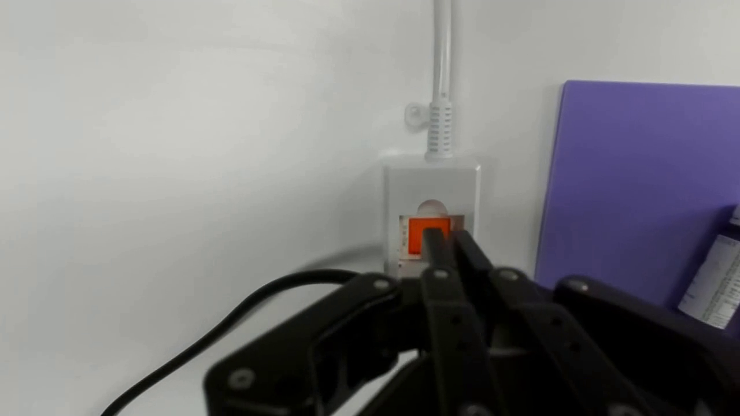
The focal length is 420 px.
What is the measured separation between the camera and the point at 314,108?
0.241 metres

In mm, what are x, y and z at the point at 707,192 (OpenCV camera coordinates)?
(199, -10, 253)

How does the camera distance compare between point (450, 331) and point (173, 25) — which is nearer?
point (450, 331)

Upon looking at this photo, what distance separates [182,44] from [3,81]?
10.5 centimetres

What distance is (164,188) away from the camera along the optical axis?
25.2 centimetres

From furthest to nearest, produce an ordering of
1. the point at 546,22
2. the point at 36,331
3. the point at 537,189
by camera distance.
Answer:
1. the point at 36,331
2. the point at 537,189
3. the point at 546,22

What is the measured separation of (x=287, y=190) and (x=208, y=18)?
0.103 m

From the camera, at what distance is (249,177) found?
0.820ft

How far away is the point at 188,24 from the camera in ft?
0.758

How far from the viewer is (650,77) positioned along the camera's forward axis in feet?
0.780

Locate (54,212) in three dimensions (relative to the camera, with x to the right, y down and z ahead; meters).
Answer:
(-0.192, 0.001, 0.256)

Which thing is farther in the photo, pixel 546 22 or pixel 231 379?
pixel 546 22

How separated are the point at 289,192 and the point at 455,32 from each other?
130 millimetres

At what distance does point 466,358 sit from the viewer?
8.5 cm

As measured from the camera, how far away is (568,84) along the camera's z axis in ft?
0.779

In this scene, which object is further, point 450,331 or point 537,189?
point 537,189

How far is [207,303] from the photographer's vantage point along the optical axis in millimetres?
270

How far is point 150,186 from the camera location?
251 mm

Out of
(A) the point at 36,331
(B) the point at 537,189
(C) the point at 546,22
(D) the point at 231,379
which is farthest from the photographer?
(A) the point at 36,331

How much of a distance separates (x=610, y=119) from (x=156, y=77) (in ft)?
0.844

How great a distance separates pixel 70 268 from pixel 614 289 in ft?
0.966

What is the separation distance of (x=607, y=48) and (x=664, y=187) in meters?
0.089

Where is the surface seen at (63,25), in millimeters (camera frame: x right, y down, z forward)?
(-169, -101, 232)
